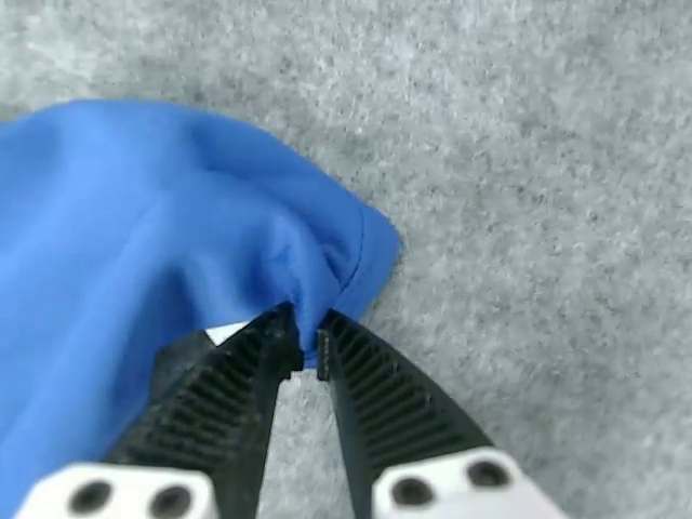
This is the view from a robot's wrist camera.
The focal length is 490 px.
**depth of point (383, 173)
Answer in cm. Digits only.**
13.8

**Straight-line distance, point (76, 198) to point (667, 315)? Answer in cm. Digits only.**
17.4

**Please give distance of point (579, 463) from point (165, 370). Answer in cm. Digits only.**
13.1

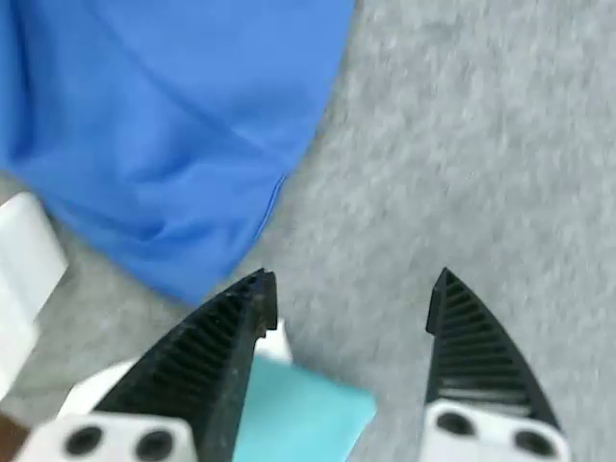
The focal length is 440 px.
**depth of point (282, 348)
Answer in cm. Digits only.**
28.1

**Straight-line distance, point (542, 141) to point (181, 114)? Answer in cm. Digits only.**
20.0

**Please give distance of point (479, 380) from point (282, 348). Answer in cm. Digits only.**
20.6

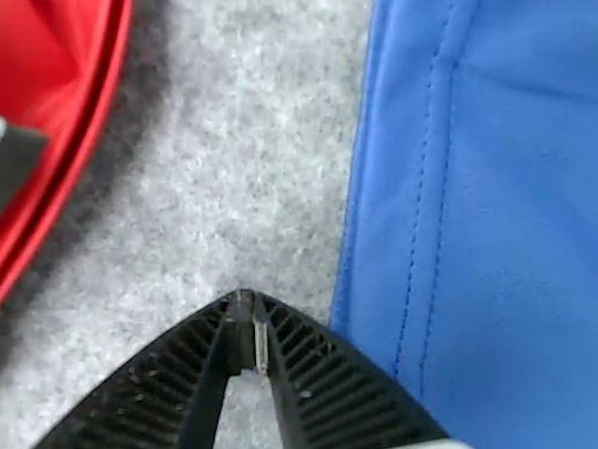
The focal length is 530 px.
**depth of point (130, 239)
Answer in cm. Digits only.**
12.1

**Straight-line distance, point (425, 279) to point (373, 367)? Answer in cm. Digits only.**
3.3

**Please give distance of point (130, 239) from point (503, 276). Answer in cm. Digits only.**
8.6

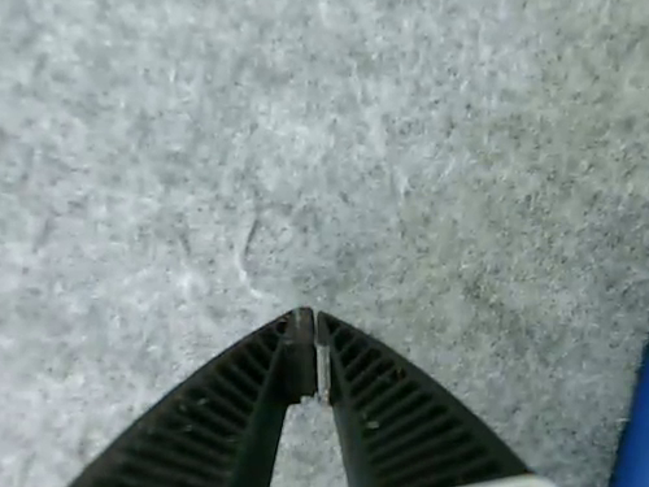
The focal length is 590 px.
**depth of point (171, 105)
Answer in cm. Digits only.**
14.8

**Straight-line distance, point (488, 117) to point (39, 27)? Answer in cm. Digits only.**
11.3

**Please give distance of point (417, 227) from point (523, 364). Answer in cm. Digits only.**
4.8

